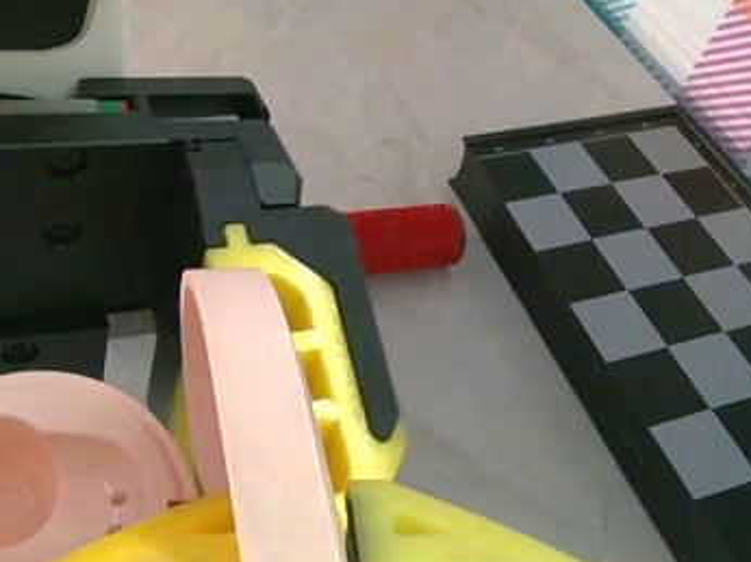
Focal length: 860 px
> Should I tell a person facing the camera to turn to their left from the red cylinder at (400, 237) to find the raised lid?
no
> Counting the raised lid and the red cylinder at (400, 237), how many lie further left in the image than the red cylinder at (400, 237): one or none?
one
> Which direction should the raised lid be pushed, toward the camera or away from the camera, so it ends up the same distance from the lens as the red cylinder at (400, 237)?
away from the camera
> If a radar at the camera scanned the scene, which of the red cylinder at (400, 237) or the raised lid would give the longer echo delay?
the red cylinder
